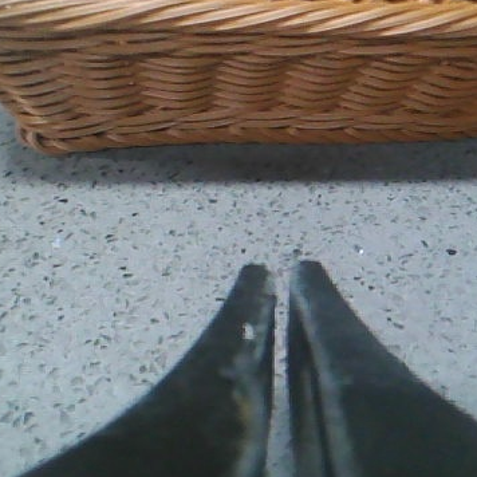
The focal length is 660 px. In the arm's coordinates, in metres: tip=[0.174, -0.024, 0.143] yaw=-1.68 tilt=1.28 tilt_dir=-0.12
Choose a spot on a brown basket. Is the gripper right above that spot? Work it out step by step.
Brown basket: at (146, 0)
Spot straight below the gripper: (263, 455)
Error right in the image ≈ -0.035 m
Error up in the image ≈ 0.080 m
Image right, in the arm's axes = (cos(yaw), sin(yaw)) = (cos(-1.68), sin(-1.68)) = (-0.109, -0.994)
Image up, in the arm's axes = (-sin(yaw), cos(yaw)) = (0.994, -0.109)
Move = error right · image right + error up · image up = -0.035 · (-0.109, -0.994) + 0.080 · (0.994, -0.109) = (0.083, 0.026) m
Goal = tip + move = (0.174, -0.024) + (0.083, 0.026) = (0.257, 0.002) m
Length of the move = √(0.083² + 0.026²) = 0.087 m
Lined up (within 0.02 m)? 0.087 ≥ 0.02, so no
